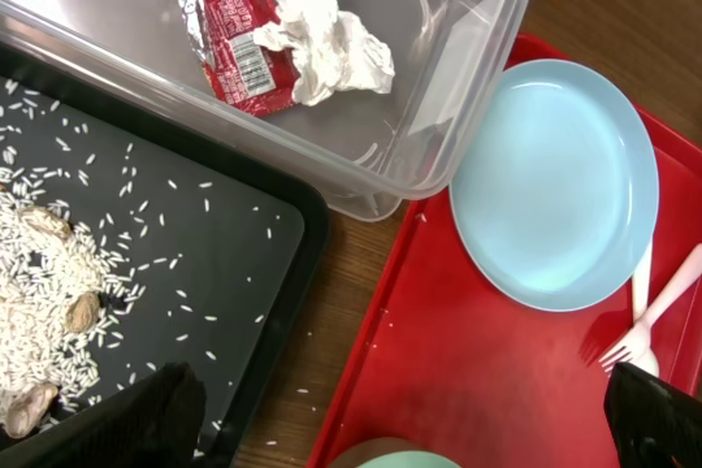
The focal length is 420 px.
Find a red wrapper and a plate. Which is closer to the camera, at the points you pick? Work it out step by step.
Red wrapper: pixel (252, 77), depth ≈ 24.4 cm
Plate: pixel (555, 181), depth ≈ 32.7 cm
Compare the depths: 24.4 < 32.7
Closer: red wrapper
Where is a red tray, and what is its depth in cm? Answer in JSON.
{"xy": [475, 378], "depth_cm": 30.6}
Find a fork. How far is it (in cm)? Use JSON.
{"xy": [631, 346], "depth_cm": 32.8}
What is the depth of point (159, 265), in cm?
23.9
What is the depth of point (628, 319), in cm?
35.3
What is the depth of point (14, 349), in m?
0.22
